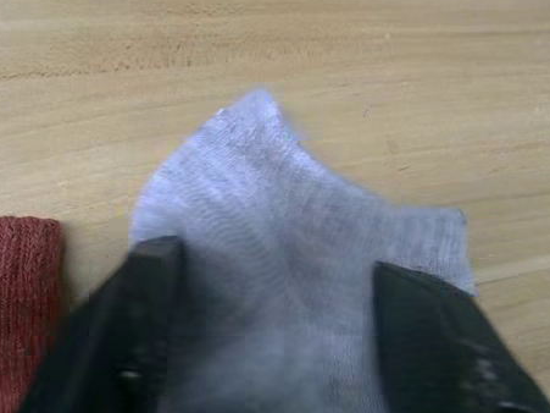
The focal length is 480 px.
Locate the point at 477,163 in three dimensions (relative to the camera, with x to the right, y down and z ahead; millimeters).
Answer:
(64, -13, 156)

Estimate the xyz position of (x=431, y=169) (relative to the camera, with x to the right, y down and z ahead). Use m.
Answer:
(0.048, -0.011, 0.152)

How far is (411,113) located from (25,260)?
0.122 meters

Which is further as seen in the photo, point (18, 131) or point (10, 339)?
point (18, 131)

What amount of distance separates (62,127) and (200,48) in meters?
0.052

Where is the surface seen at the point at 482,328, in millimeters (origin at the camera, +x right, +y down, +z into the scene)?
(32, 19, 75)

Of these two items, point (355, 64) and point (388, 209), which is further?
point (355, 64)

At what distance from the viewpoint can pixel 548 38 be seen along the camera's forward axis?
0.187 m

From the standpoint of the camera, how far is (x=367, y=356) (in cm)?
9.9

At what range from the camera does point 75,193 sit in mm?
123

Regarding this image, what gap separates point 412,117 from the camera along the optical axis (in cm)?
15.9

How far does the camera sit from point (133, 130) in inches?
5.36

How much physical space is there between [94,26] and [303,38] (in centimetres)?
6.7

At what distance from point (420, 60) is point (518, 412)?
133mm

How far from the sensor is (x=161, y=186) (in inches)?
4.18

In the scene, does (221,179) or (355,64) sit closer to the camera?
(221,179)

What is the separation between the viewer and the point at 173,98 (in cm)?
14.5

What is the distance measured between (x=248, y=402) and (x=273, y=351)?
0.011 m

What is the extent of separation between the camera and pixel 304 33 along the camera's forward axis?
167 mm

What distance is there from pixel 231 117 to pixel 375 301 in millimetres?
57

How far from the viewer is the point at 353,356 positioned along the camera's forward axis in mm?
99
